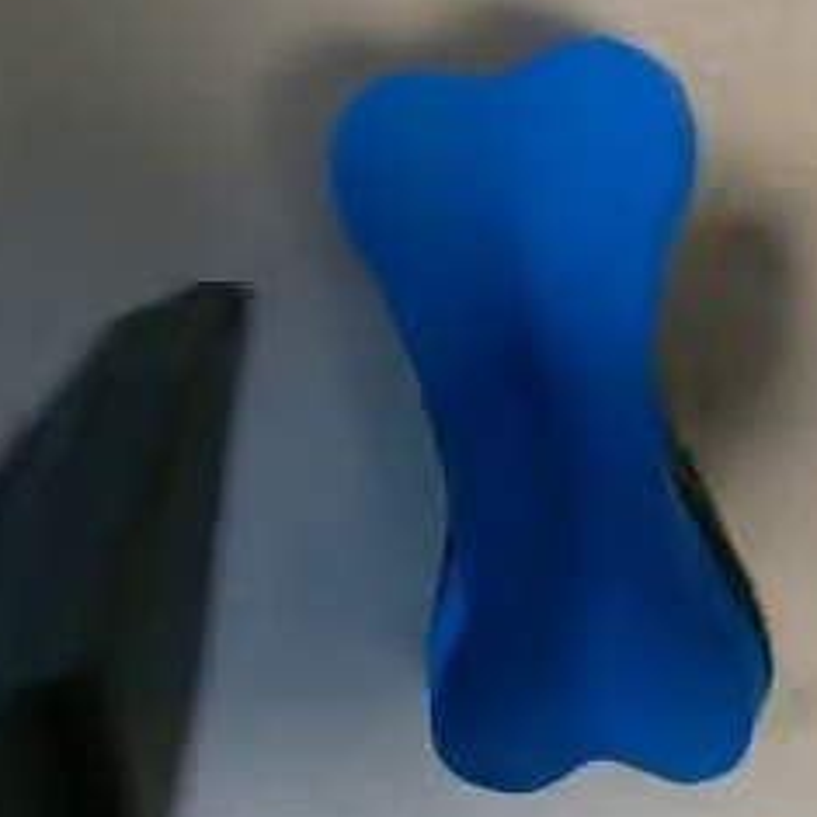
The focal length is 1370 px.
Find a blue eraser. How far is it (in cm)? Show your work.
Location: (512, 206)
Edge pixels: (502, 75), (600, 760)
Size in pixels = √((600 - 502)² + (760 - 75)²) = 692 px
True size ≈ 6.3 cm
Distance from the camera = focal length × true size / size in pixels = 1370 × 6.3 / 692 = 12.5 cm
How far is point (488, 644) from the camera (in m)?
0.122
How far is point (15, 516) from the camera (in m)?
0.083
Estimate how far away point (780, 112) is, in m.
0.140
